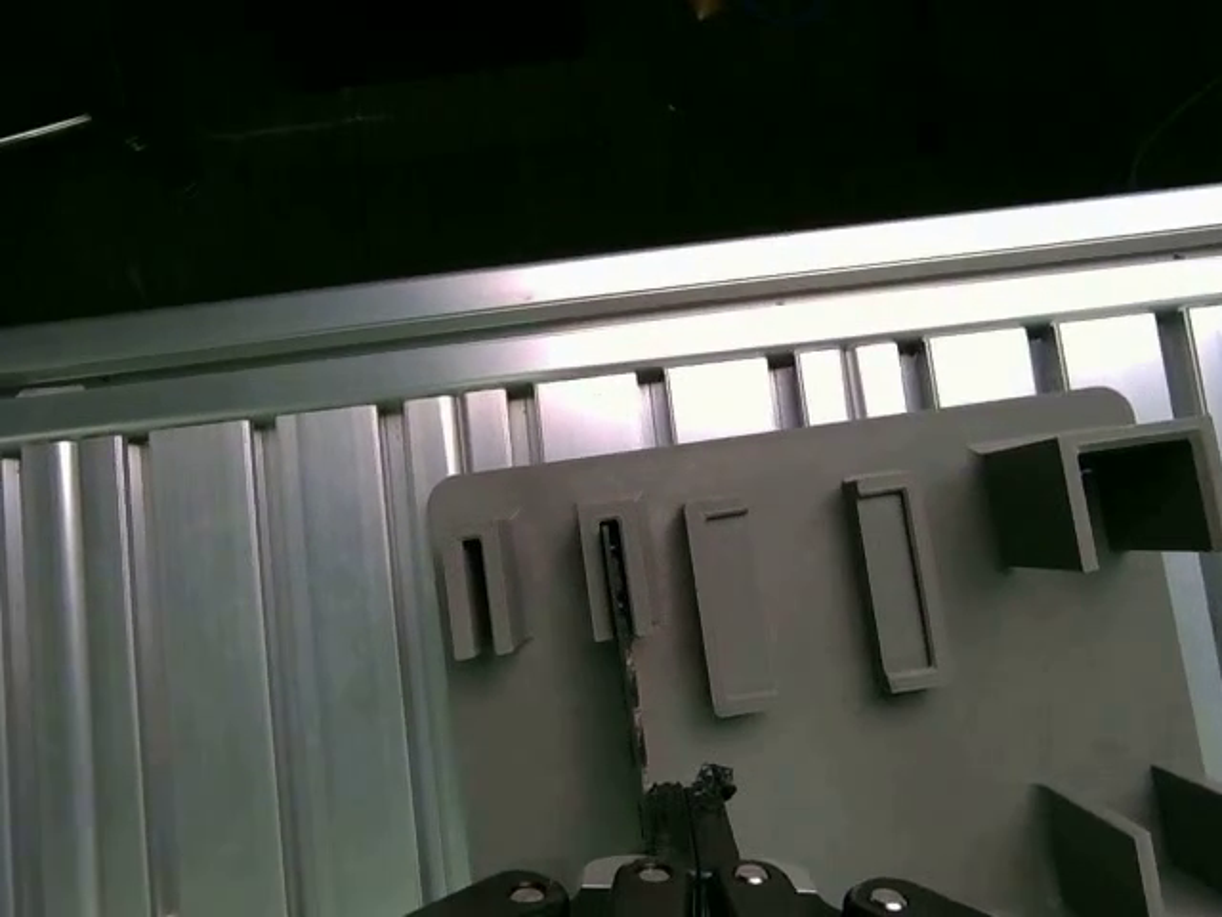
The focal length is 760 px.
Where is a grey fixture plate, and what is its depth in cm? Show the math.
Pixel: (888, 721)
Opposite edges: (454, 735), (1175, 636)
Apparent size = sqrt((1175 - 454)^2 + (735 - 636)^2) = 728 px
Actual size: about 20.8 cm
Depth = focal length * actual size / apparent size = 760 * 20.8 / 728 = 21.7 cm
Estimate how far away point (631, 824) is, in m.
0.211
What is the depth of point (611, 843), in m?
0.211
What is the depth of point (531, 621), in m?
0.215
